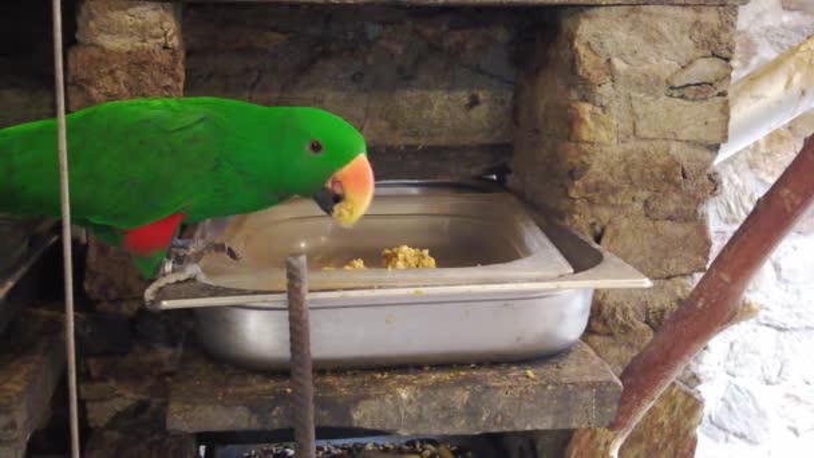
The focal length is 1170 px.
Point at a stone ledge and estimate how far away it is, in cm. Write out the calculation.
Pixel: (403, 395)
Edge pixels: (170, 399), (620, 391)
Apparent size = √((620 - 170)² + (399 - 391)²) = 450 px
Actual size ≈ 26.8 cm
Depth = focal length · actual size / apparent size = 1170 · 26.8 / 450 = 69.7 cm
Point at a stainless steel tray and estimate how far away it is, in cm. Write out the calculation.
Pixel: (410, 300)
Edge pixels: (153, 308), (643, 276)
Apparent size = √((643 - 153)² + (308 - 276)²) = 491 px
Actual size ≈ 29.1 cm
Depth = focal length · actual size / apparent size = 1170 · 29.1 / 491 = 69.3 cm
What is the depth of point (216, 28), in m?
0.889
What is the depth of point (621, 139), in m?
0.826
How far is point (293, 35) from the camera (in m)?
0.906
